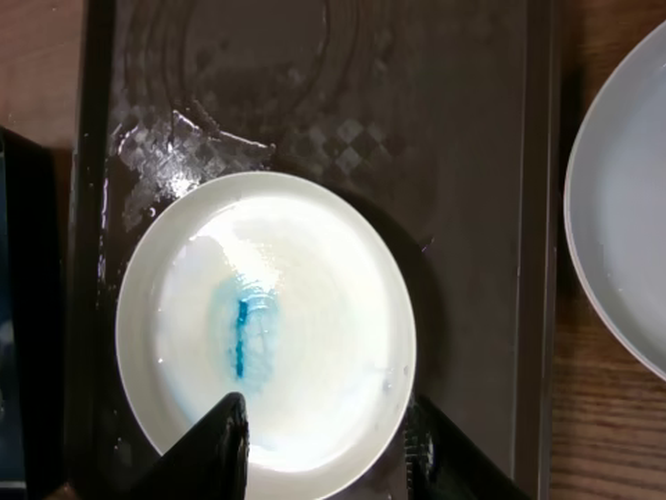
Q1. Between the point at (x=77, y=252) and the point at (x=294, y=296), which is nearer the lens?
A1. The point at (x=294, y=296), by the look of it.

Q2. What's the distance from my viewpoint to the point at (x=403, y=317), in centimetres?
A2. Somewhere near 23.5 centimeters.

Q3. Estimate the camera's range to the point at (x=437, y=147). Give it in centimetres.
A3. The camera is 24.2 centimeters from the point at (x=437, y=147).

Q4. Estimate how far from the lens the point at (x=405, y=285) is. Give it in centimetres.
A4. Roughly 24.4 centimeters from the viewpoint.

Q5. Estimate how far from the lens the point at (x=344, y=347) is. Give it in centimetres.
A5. That's 25.0 centimeters.

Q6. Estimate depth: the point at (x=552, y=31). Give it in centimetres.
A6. Its depth is about 22.7 centimeters.

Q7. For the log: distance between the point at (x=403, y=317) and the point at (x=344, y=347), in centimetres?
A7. ~3.9 centimeters

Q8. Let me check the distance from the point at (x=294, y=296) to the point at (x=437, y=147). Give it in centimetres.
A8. Roughly 11.5 centimeters.

